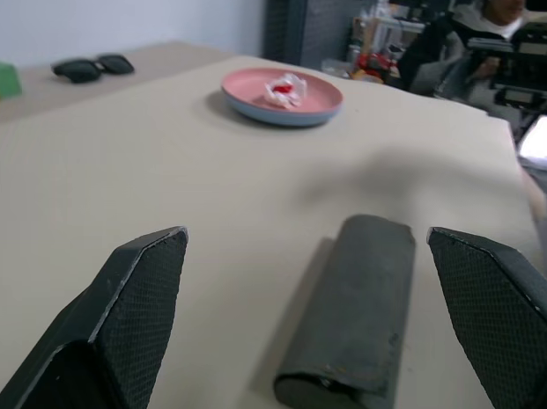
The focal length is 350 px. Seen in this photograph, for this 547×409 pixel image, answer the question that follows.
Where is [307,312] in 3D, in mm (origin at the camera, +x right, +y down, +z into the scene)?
(20, 65, 207)

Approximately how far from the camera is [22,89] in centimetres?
53.3

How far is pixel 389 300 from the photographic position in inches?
8.30

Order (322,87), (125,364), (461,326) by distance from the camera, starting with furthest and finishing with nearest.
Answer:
1. (322,87)
2. (461,326)
3. (125,364)

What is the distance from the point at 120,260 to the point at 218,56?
84.8cm

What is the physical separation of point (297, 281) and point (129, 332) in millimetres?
199

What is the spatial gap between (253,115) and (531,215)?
1.174ft

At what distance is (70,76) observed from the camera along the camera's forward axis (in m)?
0.569

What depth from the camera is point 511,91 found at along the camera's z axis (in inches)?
10.42

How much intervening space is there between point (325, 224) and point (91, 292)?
0.268 m

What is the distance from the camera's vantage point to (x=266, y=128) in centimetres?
48.6

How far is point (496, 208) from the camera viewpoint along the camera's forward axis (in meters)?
0.384

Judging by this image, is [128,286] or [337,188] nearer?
[128,286]

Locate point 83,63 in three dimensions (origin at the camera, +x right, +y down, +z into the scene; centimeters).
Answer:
(-32.5, -24.1, 59.2)

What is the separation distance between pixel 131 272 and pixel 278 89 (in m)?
0.513

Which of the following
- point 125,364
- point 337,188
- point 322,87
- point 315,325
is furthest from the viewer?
point 322,87

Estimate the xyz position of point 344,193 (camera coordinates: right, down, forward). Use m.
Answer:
(0.075, -0.011, 0.368)

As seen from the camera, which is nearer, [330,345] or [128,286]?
[128,286]

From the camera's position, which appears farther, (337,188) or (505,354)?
(337,188)

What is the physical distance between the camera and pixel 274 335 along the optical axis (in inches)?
8.49

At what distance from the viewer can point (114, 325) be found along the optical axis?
0.199 feet

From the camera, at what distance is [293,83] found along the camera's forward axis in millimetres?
550

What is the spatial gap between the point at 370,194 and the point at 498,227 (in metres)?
0.132
